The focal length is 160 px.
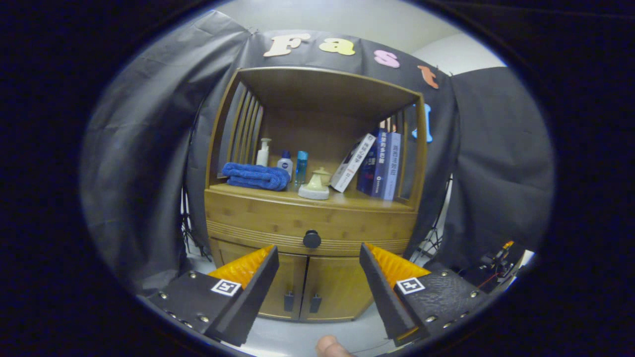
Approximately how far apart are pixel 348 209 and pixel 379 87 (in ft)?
1.304

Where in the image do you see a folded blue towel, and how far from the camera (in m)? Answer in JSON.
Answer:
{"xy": [255, 176], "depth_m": 0.387}

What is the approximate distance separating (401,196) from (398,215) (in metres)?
0.137

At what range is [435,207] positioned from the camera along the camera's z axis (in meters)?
0.901

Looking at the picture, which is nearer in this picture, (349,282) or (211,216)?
(211,216)

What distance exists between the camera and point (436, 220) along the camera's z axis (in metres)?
0.973

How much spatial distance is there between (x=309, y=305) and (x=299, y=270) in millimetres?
211

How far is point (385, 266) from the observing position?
0.099m

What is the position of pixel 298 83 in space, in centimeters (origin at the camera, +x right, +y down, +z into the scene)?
(-6.6, -35.1, 39.3)

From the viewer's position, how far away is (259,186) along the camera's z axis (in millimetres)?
394

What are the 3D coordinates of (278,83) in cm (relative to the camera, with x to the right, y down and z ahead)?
(-13.0, -35.9, 39.2)

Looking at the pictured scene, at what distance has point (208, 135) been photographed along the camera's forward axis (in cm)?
61.6

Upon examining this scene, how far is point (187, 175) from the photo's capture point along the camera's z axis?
0.608 metres

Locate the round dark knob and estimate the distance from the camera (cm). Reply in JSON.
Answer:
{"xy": [312, 239], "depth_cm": 32.0}

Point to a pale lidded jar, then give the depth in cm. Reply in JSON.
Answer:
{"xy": [325, 176], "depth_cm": 60.2}

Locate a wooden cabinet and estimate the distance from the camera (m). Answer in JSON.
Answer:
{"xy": [312, 208], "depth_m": 0.344}

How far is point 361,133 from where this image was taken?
27.38 inches

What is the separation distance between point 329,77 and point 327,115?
0.325 metres

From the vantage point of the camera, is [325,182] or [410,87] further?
[410,87]

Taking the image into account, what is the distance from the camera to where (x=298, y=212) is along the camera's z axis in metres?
0.343

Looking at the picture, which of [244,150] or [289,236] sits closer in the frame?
[289,236]
